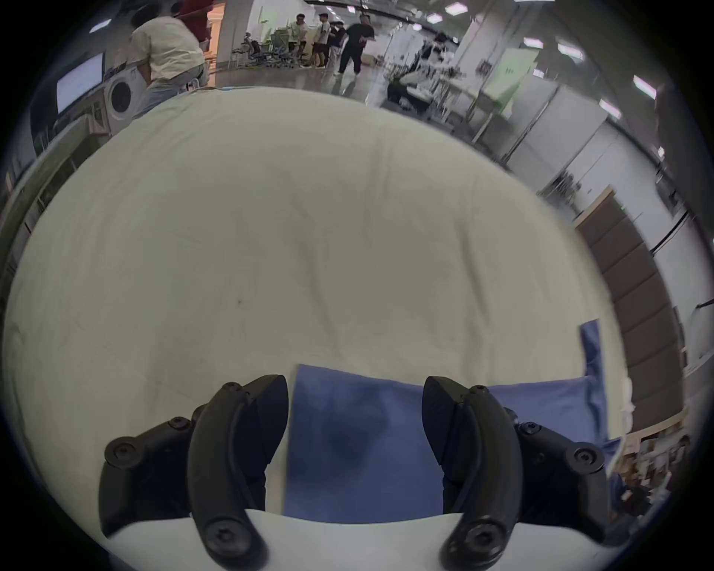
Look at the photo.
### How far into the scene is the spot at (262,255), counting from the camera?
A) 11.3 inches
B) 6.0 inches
B

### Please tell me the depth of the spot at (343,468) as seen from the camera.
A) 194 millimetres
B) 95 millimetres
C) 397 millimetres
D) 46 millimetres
B

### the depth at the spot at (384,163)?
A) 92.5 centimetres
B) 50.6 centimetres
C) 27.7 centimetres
C

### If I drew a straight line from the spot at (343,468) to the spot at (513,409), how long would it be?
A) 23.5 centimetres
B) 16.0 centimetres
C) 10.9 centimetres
B

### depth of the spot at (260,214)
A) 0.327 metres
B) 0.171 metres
B

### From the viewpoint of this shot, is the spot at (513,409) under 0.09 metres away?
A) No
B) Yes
A

